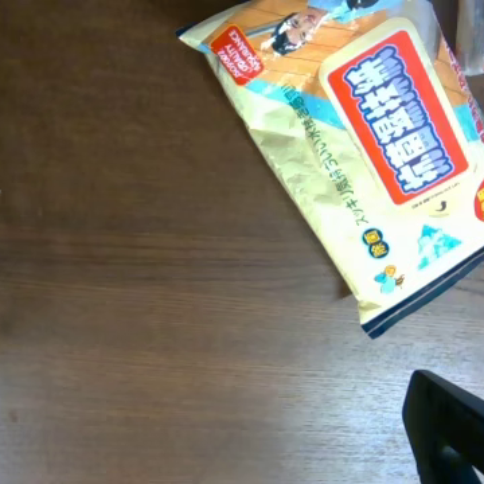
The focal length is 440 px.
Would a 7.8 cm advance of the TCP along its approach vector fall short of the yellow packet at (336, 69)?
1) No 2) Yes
2
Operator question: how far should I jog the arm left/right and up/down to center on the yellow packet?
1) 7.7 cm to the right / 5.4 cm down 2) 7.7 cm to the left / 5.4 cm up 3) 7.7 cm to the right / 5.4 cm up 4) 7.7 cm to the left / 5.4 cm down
3
